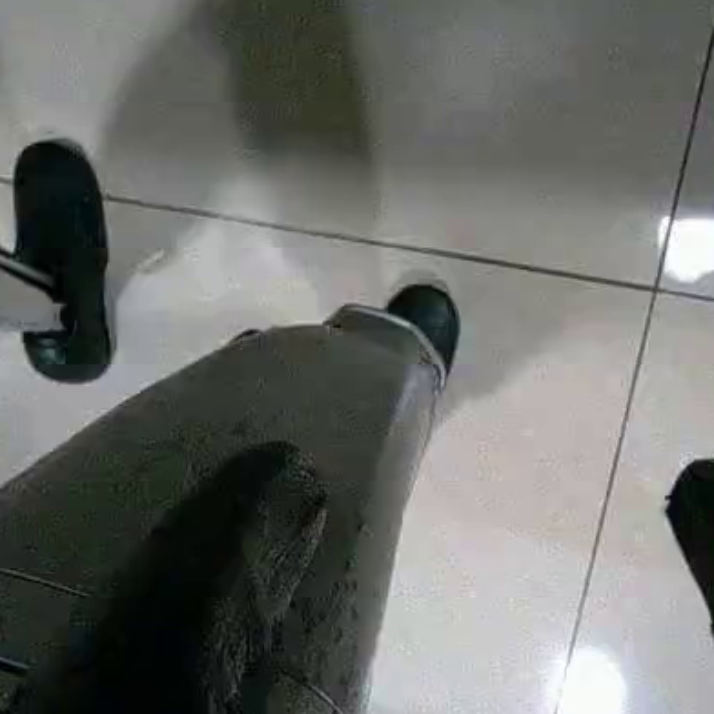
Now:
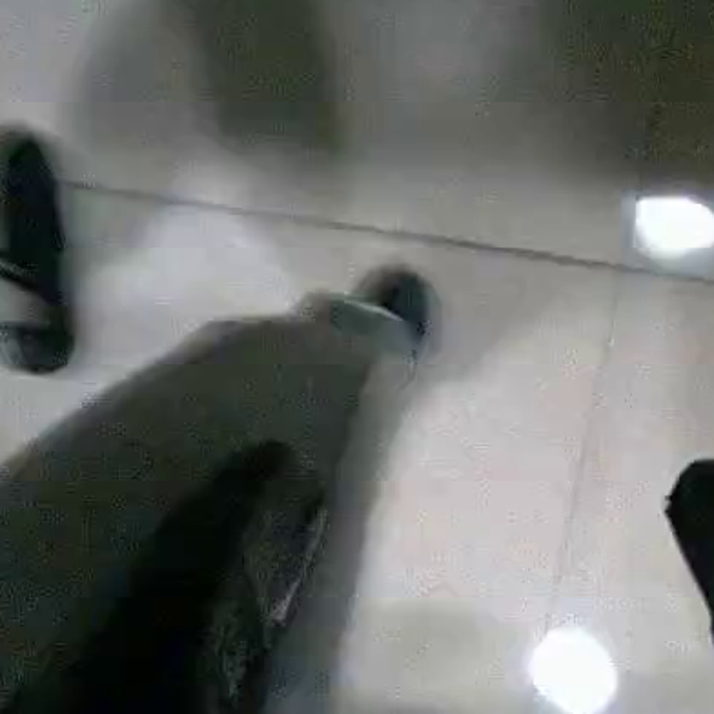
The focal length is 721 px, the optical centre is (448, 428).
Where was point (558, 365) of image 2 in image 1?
[585, 383]
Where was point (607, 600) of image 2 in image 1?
[629, 619]
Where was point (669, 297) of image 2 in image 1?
[698, 318]
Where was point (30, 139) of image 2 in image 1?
[71, 150]
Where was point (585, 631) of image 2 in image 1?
[606, 649]
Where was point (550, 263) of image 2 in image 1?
[580, 282]
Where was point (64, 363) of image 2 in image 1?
[103, 372]
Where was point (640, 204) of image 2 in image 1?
[673, 225]
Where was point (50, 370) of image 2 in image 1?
[89, 379]
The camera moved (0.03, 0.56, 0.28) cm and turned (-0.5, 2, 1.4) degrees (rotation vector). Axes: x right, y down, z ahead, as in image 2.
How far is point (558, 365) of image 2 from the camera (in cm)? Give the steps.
Same point in image 1: (585, 383)
Lens distortion: small
Corrected for the turn = (585, 383) rotated by (0.5, -2, -1.4) degrees = (558, 374)
Parallax in y = 374 − 365 = 9 px, too small to triangulate
Depth ≈ 46.9 cm
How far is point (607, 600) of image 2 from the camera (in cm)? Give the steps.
Same point in image 1: (629, 619)
Lens distortion: small
Corrected for the turn = (629, 619) rotated by (0.5, -2, -1.4) degrees = (607, 607)
Parallax in y = 607 − 600 = 7 px, too small to triangulate
Depth ≈ 51.6 cm
